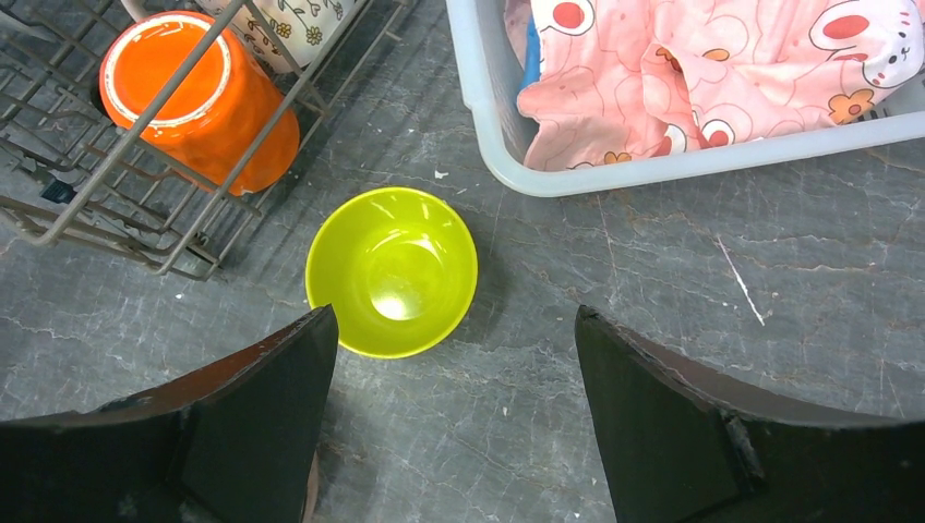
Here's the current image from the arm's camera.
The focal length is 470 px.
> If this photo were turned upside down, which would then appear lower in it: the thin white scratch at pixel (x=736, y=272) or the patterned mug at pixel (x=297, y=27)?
The patterned mug.
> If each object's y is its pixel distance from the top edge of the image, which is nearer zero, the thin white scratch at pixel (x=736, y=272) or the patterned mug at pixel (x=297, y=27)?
The patterned mug.
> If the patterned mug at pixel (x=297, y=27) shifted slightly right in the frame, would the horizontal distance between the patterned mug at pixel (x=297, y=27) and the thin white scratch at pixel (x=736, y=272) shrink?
Yes.
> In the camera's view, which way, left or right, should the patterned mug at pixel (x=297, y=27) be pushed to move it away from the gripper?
Left.
